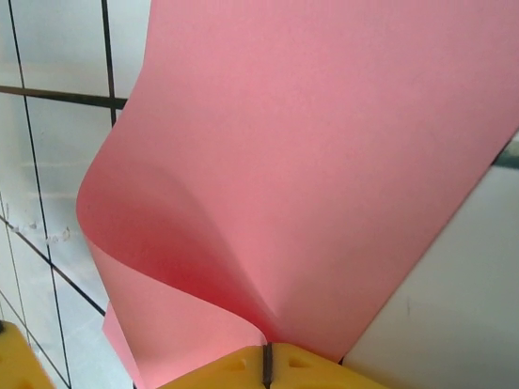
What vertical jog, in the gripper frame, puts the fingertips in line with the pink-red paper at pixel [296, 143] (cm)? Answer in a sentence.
In the end effector frame, the vertical misalignment between the approach axis and the pink-red paper is 5.3 cm up.
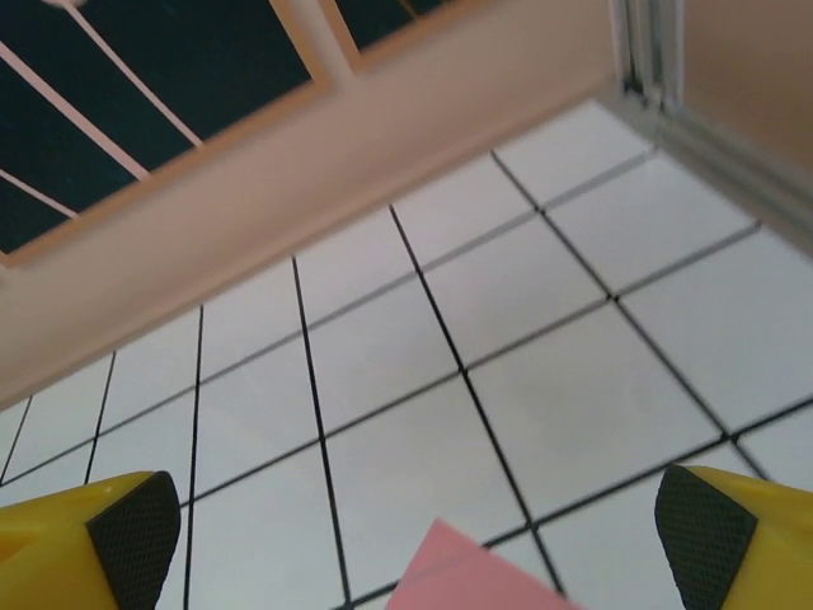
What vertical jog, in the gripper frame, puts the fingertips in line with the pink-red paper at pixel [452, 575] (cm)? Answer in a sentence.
In the end effector frame, the vertical misalignment between the approach axis and the pink-red paper is 15.0 cm down.
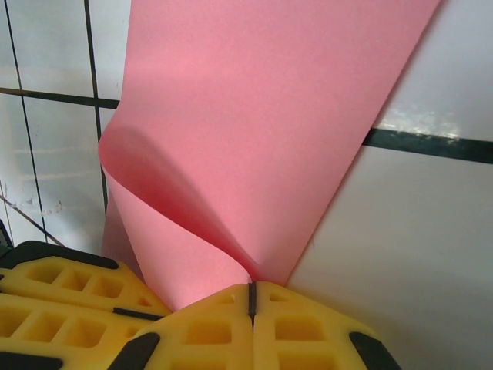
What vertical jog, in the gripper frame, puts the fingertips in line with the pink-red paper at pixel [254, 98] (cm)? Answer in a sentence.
In the end effector frame, the vertical misalignment between the approach axis and the pink-red paper is 5.7 cm up.
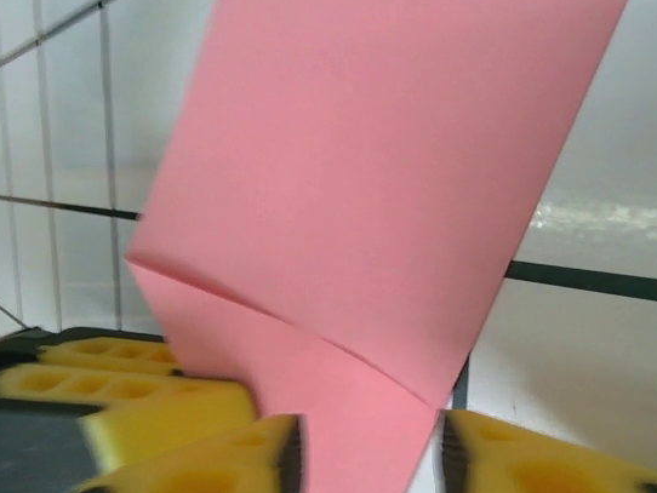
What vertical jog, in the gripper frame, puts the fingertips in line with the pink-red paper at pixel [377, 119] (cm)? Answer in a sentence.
In the end effector frame, the vertical misalignment between the approach axis and the pink-red paper is 5.0 cm up.
